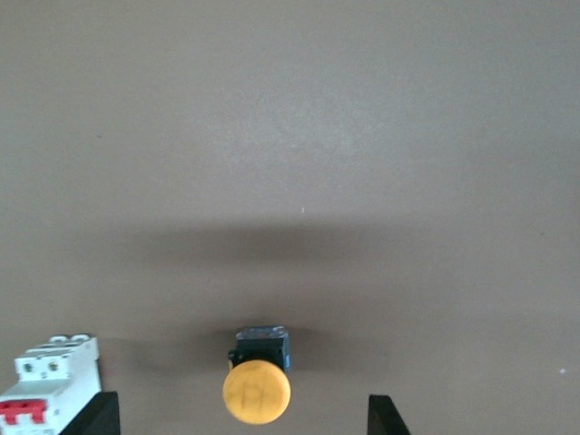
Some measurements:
(1) After a horizontal flip of the picture, would the yellow button seen at column 257, row 387 sit further to the right or left than the white breaker?
(A) right
(B) left
Solution: B
(2) Picture this frame reflected across its horizontal center line. On which side of the yellow button seen at column 257, row 387, right or left, does the white breaker land?
(A) right
(B) left
Solution: B
